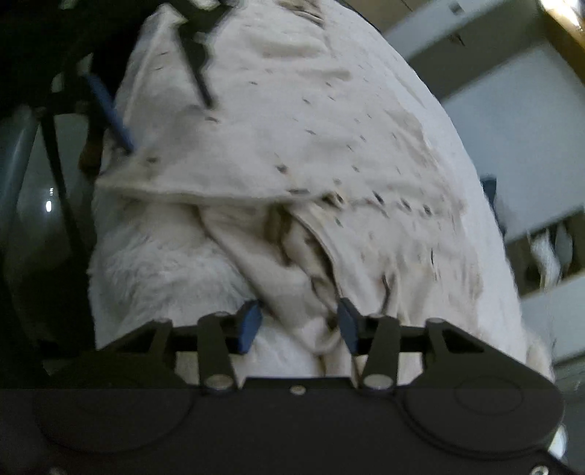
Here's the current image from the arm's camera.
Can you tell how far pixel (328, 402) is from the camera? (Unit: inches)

Roughly 2 inches.

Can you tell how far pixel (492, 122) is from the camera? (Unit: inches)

Roughly 66 inches.

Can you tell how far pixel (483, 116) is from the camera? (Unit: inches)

Roughly 69 inches.

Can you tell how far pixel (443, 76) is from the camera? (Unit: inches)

Roughly 77 inches.

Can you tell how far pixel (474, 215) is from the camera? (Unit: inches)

Roughly 17 inches.

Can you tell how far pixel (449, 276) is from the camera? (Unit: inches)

Roughly 11 inches.

